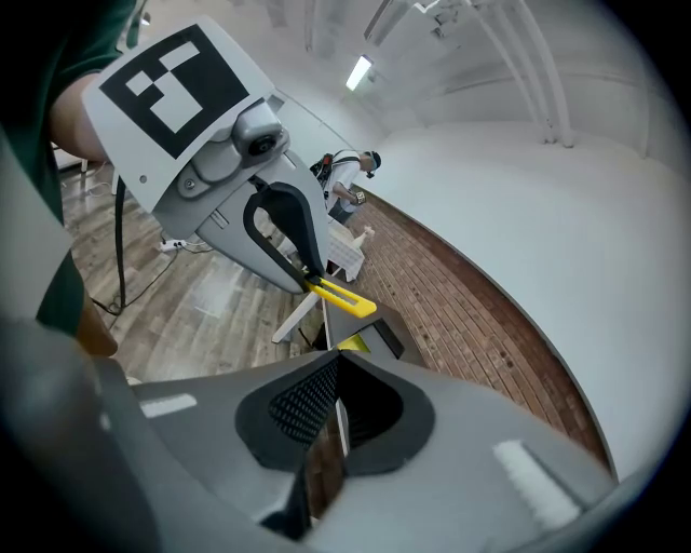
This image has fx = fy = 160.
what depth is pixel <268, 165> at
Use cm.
From the viewpoint of this photo, pixel <268, 165> is 10.0 centimeters away.
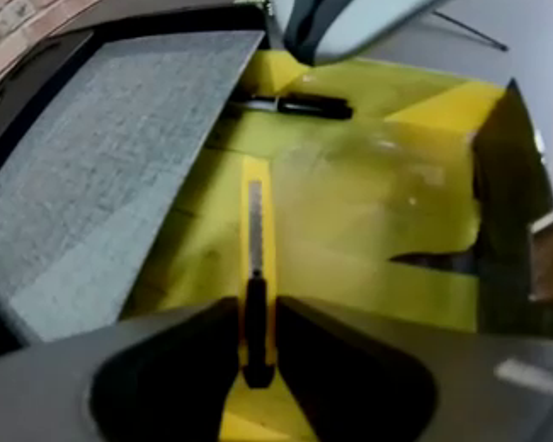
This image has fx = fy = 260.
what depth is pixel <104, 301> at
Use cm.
From the viewpoint of this photo, pixel <104, 301> is 7.9 centimeters away.
